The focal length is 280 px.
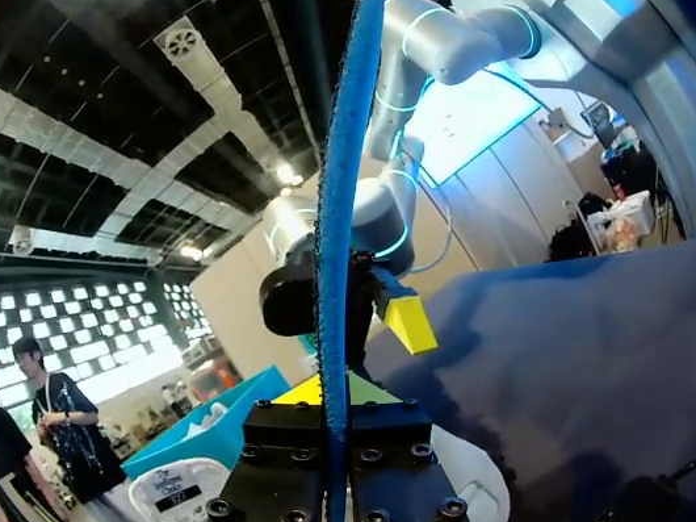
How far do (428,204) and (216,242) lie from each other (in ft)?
22.168

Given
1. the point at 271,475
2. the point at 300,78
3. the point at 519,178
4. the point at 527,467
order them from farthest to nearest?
the point at 300,78
the point at 519,178
the point at 527,467
the point at 271,475

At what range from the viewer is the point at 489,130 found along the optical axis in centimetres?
157.4

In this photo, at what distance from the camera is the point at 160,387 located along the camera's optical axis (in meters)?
5.711

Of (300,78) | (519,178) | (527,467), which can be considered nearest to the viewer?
(527,467)

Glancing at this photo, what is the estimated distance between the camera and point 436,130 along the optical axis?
1.736m

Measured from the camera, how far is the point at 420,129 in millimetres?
1788

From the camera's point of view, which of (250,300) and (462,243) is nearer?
(462,243)

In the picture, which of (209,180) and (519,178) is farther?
(209,180)

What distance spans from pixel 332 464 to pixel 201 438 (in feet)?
1.151

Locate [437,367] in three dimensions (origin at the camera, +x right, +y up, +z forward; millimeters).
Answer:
(155, -180, 433)

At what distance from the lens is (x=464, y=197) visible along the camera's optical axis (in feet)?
7.013

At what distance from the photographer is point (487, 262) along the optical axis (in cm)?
210.4

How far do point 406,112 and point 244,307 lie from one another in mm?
2328

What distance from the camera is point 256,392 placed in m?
0.482

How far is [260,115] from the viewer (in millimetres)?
5346

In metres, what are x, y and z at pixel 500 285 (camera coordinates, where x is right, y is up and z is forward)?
(0.360, -0.056, 0.581)

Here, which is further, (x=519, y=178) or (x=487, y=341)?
(x=519, y=178)

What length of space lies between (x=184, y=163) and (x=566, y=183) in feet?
21.553

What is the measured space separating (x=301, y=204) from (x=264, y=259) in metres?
2.155

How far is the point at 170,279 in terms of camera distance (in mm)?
7152

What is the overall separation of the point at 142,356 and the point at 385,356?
8.155 metres

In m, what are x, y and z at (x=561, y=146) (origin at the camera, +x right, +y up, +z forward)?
(2.292, 1.234, 2.133)
